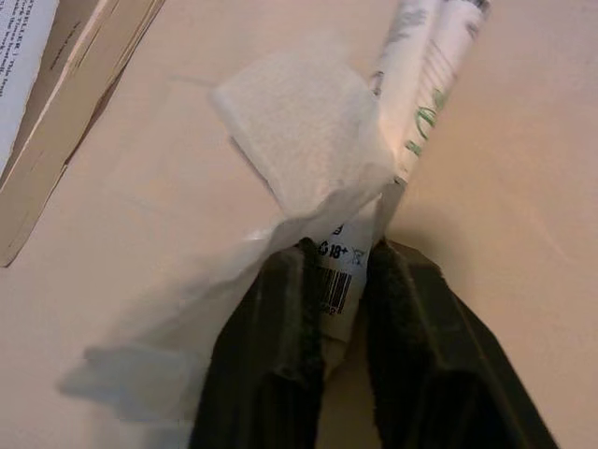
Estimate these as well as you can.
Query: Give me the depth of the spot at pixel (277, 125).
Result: Around 10.6 cm
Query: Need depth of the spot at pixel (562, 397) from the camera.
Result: Around 7.9 cm
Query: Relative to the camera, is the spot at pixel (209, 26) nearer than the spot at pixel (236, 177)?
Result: Nope
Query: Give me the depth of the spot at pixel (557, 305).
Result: Around 8.5 cm
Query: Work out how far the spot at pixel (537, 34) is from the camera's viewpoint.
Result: Around 10.5 cm
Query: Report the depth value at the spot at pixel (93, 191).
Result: Around 11.9 cm
